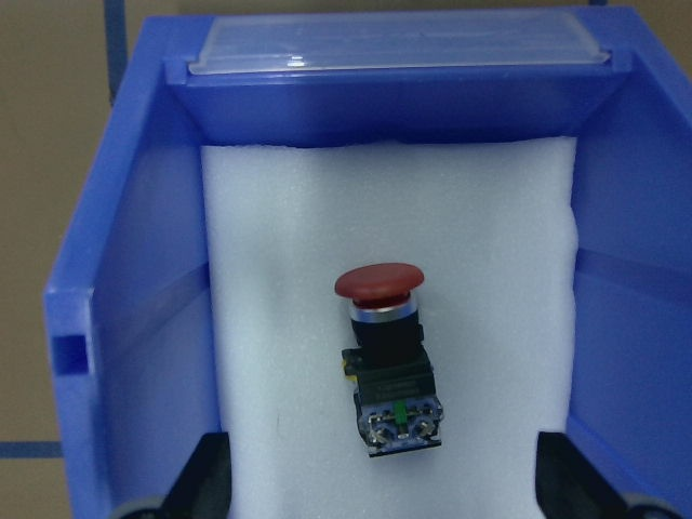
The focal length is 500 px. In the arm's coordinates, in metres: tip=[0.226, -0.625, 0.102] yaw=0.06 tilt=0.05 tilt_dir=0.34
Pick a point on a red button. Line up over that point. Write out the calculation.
Red button: at (384, 357)
Going straight down, the gripper lands at: (373, 386)
Offset right in the image ≈ 0.006 m
Offset up in the image ≈ 0.012 m
Image right, in the arm's axes = (cos(yaw), sin(yaw)) = (cos(0.06), sin(0.06)) = (0.998, 0.060)
Image up, in the arm's axes = (-sin(yaw), cos(yaw)) = (-0.060, 0.998)
Move = offset right × image right + offset up × image up = 0.006 × (0.998, 0.060) + 0.012 × (-0.060, 0.998) = (0.005, 0.012) m
New position = tip + move = (0.226, -0.625) + (0.005, 0.012) = (0.231, -0.613) m
Distance to move = √(0.005² + 0.012²) = 0.013 m
Lined up to begin with (within 0.02 m)? 0.013 < 0.02, so yes
